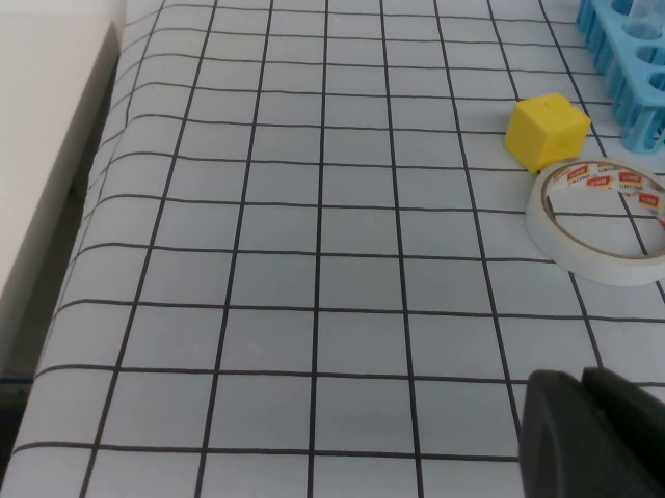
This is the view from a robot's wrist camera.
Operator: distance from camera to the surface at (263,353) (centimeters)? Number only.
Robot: 33.6
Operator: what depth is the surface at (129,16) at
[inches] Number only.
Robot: 24.1
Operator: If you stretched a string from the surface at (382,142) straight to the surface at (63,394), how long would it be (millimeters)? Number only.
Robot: 271
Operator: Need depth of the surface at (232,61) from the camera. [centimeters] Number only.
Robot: 53.2
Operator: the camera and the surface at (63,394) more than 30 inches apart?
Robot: no
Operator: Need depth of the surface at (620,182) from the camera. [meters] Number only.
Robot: 0.429
